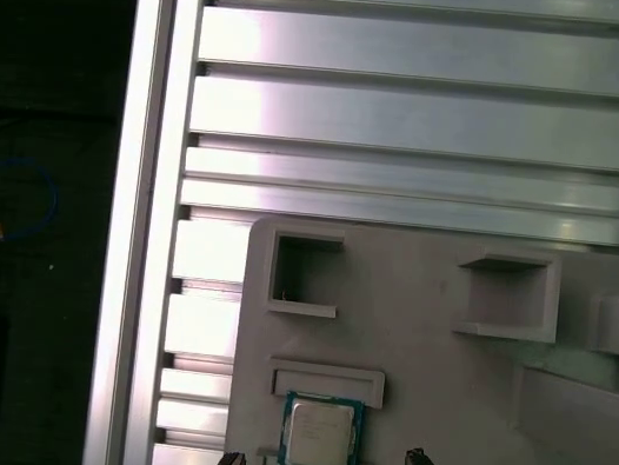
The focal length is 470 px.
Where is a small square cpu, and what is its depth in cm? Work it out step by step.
Pixel: (320, 434)
Opposite edges: (283, 428), (359, 439)
Span in the image = √((359 - 283)² + (439 - 428)²) = 77 px
Physical span ≈ 3.7 cm
Depth = focal length × physical span / span in the image = 470 × 3.7 / 77 = 22.6 cm
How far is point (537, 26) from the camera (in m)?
0.249
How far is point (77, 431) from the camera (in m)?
1.107
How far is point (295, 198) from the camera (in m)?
0.249
